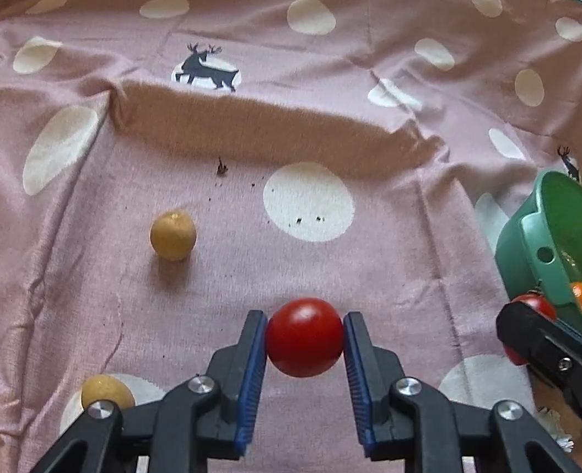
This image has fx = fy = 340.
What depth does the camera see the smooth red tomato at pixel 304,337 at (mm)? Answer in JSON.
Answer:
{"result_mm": 109}
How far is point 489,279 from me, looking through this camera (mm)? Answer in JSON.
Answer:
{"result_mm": 204}
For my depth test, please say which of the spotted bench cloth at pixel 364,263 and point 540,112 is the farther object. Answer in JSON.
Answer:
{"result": "point 540,112"}
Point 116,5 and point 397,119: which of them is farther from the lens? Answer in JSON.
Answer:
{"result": "point 116,5"}
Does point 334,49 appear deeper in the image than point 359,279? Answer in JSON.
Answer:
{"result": true}
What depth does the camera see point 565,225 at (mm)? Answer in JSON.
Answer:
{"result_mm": 273}
